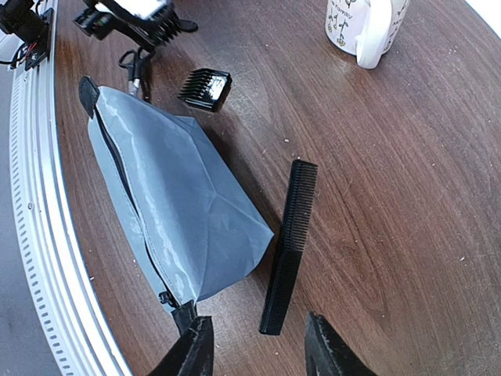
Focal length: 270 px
[request] how wide is the comb, more than 0.04 m?
1: No 2: Yes
[reply] 1
[request] How far away from the viewer does the white mug sit?
1: 0.140 m 2: 0.218 m 3: 0.340 m 4: 0.529 m
[reply] 2
[request] Distance of the comb near (290,242) relative to the white mug near (355,18)?
1: 0.410 m 2: 0.075 m 3: 0.233 m 4: 0.132 m
[reply] 3
[request] Along the viewing direction, how far away is the comb?
1: 0.485 m 2: 0.243 m
[reply] 2
